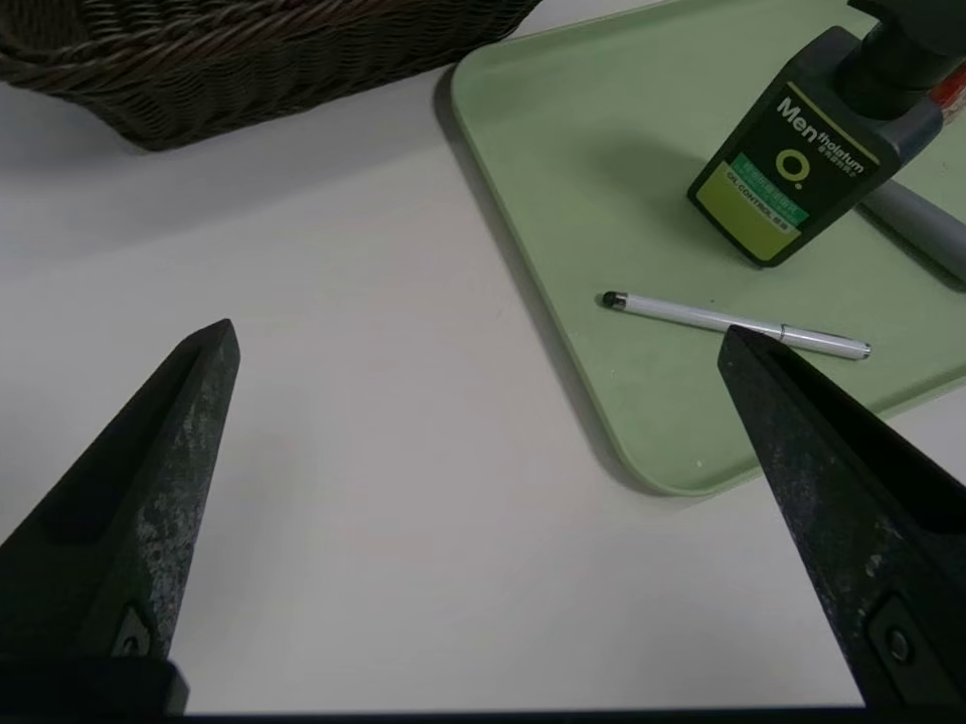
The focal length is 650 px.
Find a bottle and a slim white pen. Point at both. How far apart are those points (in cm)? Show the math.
Bottle: at (841, 122), depth ≈ 25.8 cm
Slim white pen: at (823, 343), depth ≈ 32.8 cm
Difference across the image ≈ 9.3 cm
Depth difference = 32.8 − 25.8 = 7.0 cm
Total distance = √(difference across the image² + depth difference²) = √(9.3² + 7.0²) = 11.6 cm
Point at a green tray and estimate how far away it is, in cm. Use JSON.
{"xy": [605, 102], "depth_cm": 37.4}
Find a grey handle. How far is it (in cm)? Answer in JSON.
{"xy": [936, 232], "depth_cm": 34.2}
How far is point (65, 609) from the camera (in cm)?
6.5
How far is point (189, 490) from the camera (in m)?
0.10
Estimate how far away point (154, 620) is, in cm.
8.3
